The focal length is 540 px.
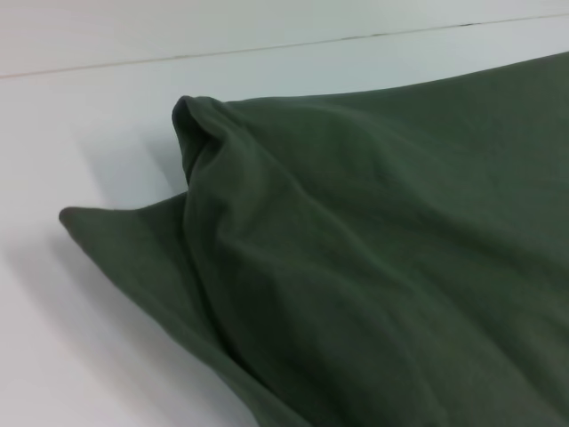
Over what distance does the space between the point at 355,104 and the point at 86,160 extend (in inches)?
6.86

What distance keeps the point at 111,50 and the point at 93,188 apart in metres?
0.126

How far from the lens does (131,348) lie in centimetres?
21.9

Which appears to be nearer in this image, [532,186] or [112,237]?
[112,237]

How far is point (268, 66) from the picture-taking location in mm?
384

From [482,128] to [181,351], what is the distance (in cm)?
26.9

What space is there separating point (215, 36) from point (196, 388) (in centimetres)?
26.8

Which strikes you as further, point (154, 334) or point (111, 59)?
point (111, 59)

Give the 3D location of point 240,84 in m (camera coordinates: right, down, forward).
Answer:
(-0.025, -0.089, 0.362)

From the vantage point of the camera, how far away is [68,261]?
0.789ft

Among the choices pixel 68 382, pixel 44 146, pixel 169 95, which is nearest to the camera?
pixel 68 382

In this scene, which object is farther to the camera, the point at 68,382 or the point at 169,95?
the point at 169,95

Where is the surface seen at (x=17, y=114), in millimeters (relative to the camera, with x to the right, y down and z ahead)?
(-141, -56, 296)

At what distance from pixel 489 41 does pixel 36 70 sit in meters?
0.379

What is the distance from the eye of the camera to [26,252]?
23.9 centimetres

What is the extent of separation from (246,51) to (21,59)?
14.8 centimetres

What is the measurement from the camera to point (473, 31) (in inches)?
19.65

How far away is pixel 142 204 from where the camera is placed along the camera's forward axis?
272 millimetres

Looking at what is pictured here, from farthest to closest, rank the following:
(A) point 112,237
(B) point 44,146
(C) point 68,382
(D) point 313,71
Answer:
(D) point 313,71 → (B) point 44,146 → (A) point 112,237 → (C) point 68,382

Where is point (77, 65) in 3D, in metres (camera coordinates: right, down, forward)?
(-0.123, -0.093, 0.336)

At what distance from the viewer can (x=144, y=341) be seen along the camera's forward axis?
223 mm

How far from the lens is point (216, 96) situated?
0.347m

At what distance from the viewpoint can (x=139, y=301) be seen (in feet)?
0.738
